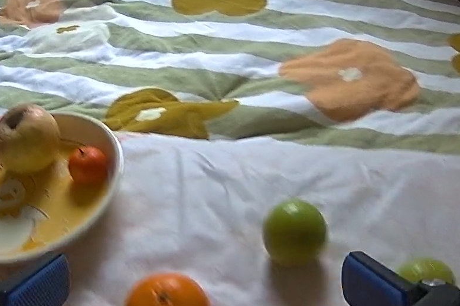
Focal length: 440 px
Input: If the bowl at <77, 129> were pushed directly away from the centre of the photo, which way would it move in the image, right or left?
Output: left
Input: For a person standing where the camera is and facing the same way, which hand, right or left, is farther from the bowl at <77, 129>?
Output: right
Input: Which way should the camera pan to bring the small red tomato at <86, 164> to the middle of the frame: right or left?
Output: left
